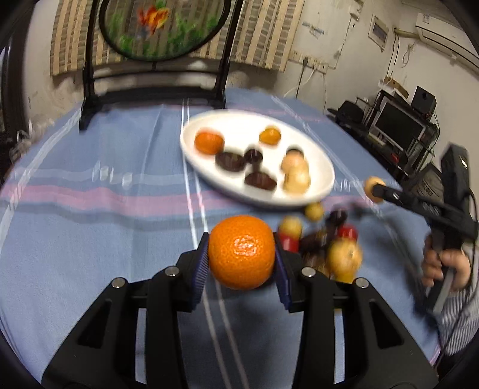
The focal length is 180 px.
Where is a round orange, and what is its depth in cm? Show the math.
Position in the image: (242, 242)
Edges: (208, 252), (274, 252)
Size in the image = 274 - 208 = 66 px
Physical size ≈ 3.7 cm
Distance from the camera = focal length · physical size / size in the image = 180 · 3.7 / 66 = 10.1 cm
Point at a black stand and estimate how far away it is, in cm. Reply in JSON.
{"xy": [198, 95], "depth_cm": 40.8}
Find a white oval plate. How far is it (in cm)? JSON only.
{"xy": [240, 127], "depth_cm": 35.8}
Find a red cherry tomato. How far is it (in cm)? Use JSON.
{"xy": [348, 231], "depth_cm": 19.7}
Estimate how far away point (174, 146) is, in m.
0.29
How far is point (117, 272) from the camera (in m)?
0.13
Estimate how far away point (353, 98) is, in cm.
120.0
